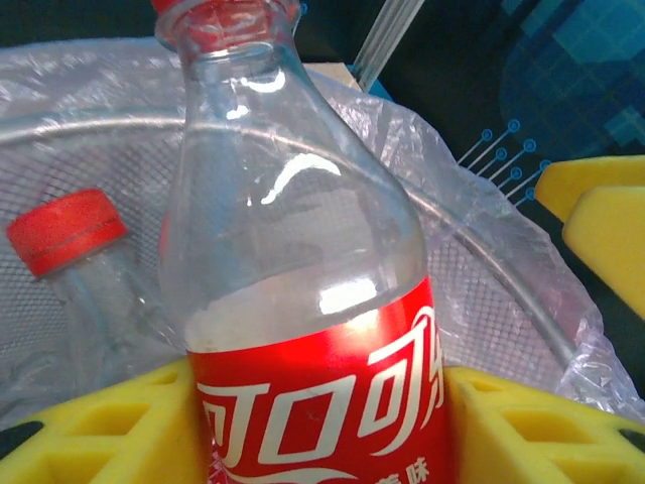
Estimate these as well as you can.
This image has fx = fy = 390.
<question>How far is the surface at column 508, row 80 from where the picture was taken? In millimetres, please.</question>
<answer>Estimated at 542 millimetres.</answer>
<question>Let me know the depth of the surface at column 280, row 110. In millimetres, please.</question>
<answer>Close to 78 millimetres.</answer>
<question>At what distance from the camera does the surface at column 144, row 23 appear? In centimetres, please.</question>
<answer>It's 47.1 centimetres away.</answer>
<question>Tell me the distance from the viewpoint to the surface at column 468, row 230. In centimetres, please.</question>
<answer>The depth is 15.4 centimetres.</answer>
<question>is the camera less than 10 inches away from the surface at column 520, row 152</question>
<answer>no</answer>
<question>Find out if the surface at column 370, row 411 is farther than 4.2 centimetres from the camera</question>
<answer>yes</answer>
